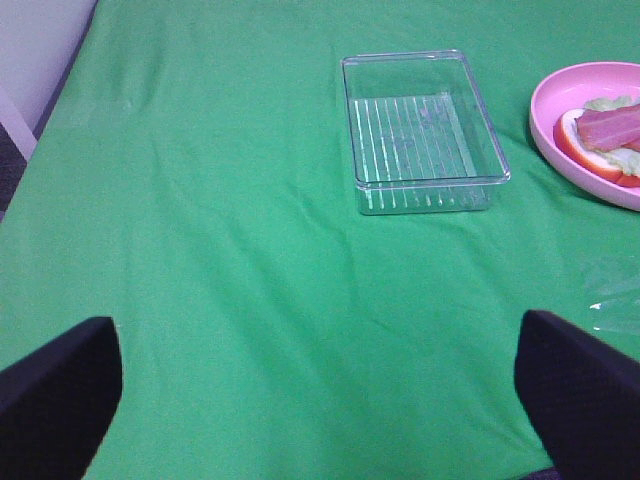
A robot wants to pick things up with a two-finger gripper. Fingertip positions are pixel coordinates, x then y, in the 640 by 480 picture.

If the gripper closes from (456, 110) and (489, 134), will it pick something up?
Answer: No

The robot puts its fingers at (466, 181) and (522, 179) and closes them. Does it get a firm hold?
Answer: No

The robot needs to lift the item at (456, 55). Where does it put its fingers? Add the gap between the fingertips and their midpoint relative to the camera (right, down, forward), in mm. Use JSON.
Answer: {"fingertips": [[338, 144], [363, 143]], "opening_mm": 26, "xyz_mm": [34, -77, 510]}

